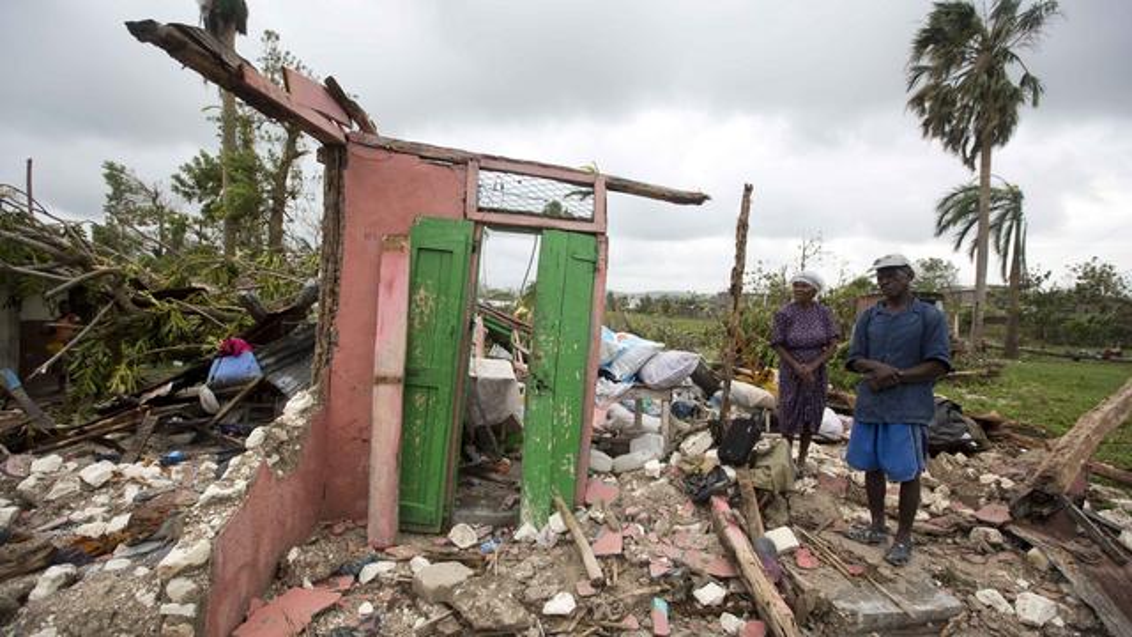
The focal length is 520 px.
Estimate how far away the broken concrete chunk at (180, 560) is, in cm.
242.0
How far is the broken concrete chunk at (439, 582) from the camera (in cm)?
291.4
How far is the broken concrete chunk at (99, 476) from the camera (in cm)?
387.3
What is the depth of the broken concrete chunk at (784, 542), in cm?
323.6
